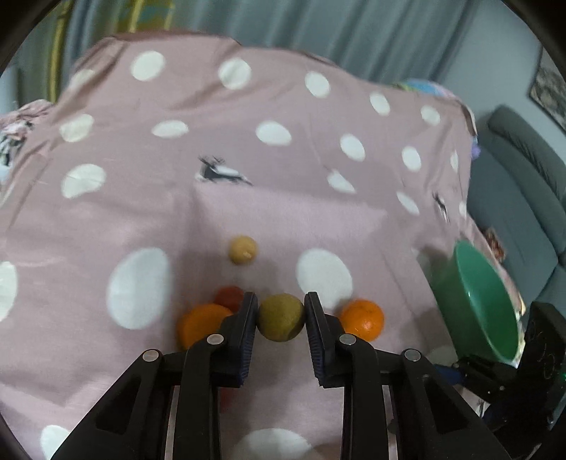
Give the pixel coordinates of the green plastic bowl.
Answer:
(484, 304)

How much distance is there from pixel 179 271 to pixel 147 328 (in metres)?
0.050

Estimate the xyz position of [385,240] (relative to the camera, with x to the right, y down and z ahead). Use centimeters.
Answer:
(14.5, -0.1, 27.7)

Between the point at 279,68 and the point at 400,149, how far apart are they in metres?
0.385

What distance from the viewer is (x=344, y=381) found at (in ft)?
0.216

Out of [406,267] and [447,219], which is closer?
[406,267]

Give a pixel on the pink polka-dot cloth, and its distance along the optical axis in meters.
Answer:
[247, 148], 0.353 meters

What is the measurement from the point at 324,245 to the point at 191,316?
0.178m

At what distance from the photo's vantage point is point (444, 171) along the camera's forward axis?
0.505 m

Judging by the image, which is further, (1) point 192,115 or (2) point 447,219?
(2) point 447,219

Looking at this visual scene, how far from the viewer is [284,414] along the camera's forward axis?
0.131 metres

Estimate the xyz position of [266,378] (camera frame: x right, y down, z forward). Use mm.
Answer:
(-12, 109, 148)

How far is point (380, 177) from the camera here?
1.485 ft

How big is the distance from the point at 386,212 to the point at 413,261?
0.297ft

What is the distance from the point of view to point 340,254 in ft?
0.849

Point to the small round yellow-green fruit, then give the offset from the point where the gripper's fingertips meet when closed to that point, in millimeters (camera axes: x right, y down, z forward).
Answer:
(281,316), offset (0, 4, -24)

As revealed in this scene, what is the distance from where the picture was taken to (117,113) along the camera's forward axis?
0.277 m

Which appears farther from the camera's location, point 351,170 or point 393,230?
point 351,170

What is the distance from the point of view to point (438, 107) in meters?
0.470

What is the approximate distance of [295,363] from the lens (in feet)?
0.536
